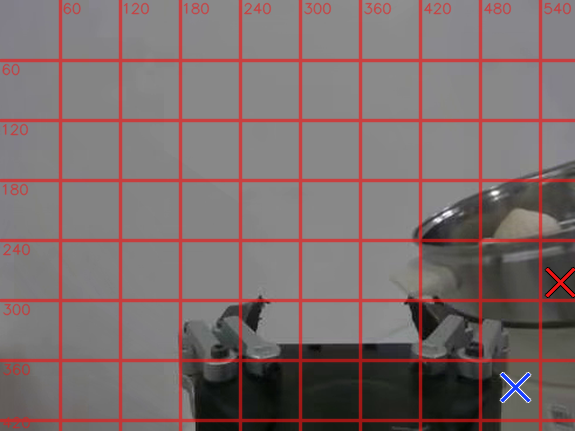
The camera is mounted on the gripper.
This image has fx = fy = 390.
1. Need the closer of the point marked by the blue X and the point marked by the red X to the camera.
The point marked by the red X.
